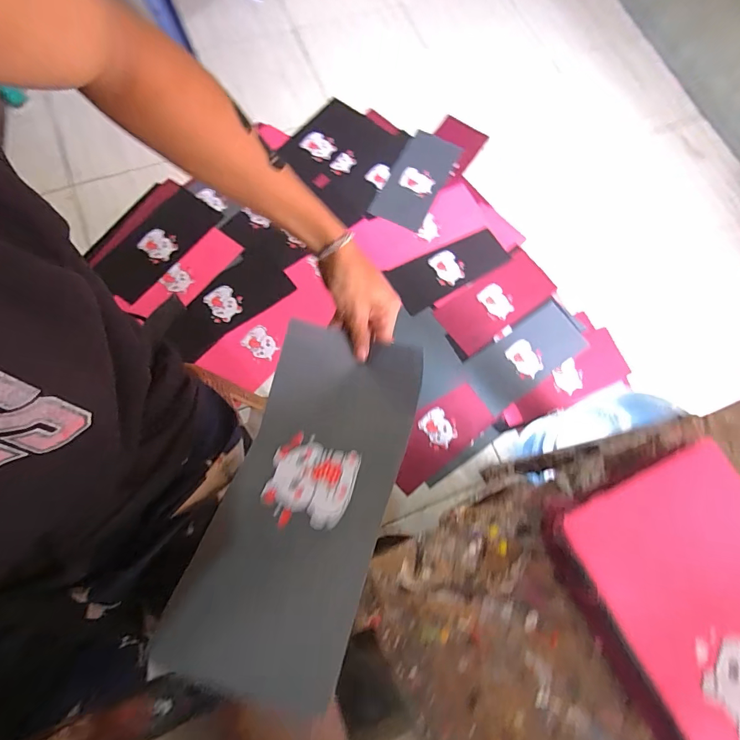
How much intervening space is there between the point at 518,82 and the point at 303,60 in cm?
84.5

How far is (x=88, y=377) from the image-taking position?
0.242 m

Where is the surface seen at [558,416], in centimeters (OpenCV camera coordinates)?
(46.8, 11.6, 97.8)

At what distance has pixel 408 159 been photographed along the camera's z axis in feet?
4.212

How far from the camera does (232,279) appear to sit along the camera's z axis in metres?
1.149

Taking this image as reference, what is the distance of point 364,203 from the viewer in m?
1.258

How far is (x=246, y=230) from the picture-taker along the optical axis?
1200mm

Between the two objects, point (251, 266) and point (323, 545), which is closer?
point (323, 545)

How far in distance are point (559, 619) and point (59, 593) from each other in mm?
445

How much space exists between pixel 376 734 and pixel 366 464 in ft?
2.460

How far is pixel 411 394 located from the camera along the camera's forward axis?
17.44 inches

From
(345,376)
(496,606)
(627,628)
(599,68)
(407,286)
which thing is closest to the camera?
(627,628)

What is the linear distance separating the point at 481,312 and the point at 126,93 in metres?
0.961

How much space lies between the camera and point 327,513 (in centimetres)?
38.7

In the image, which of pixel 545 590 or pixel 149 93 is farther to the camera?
pixel 545 590

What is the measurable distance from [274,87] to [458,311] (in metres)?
1.071

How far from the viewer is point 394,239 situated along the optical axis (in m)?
1.203

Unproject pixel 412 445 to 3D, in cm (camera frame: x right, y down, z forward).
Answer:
(11.2, 19.4, 102.4)

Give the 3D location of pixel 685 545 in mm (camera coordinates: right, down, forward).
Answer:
(260, 145, 318)

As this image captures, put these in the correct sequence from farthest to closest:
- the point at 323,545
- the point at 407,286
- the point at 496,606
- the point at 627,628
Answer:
1. the point at 407,286
2. the point at 323,545
3. the point at 496,606
4. the point at 627,628

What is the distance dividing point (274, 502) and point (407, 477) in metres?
0.631

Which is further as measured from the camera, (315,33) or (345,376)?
(315,33)

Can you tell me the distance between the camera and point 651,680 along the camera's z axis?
0.290 m
